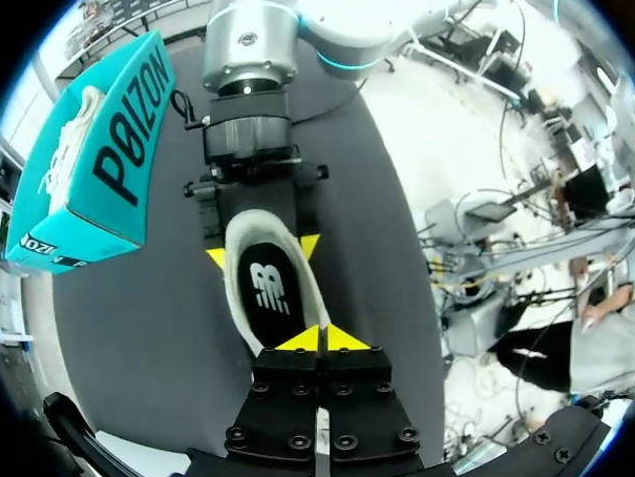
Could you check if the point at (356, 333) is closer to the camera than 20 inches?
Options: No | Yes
Yes
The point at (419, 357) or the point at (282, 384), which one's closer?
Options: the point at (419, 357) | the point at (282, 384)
the point at (282, 384)
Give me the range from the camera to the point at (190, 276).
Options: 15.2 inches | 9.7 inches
9.7 inches
